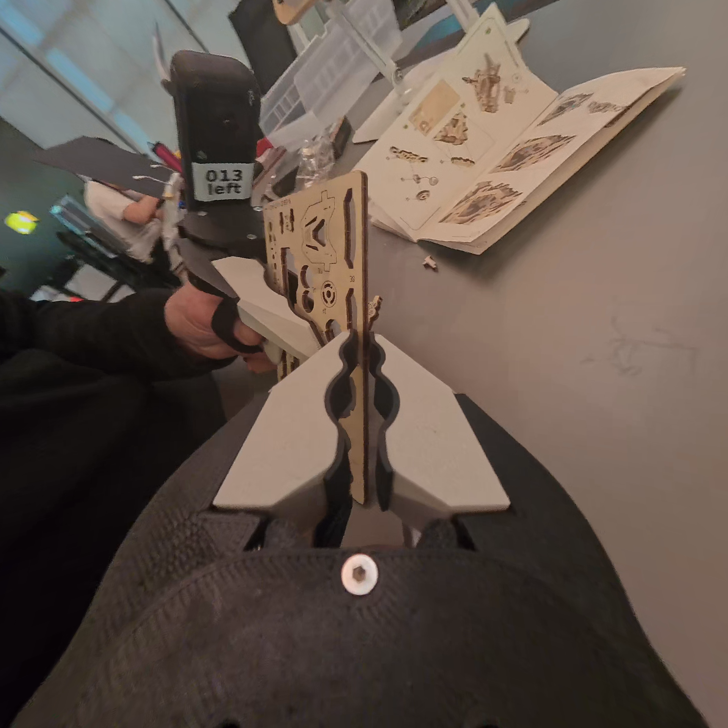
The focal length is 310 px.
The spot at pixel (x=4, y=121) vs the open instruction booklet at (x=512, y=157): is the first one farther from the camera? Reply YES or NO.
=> YES.
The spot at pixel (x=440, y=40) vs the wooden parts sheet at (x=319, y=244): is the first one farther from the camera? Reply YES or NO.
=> YES.
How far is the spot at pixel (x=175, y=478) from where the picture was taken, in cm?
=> 6.9 centimetres.
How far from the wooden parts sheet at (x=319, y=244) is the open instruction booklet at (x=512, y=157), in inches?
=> 7.2 inches.
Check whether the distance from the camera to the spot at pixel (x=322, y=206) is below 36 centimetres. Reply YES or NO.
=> YES.
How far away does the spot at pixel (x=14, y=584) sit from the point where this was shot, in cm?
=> 17.4 centimetres.
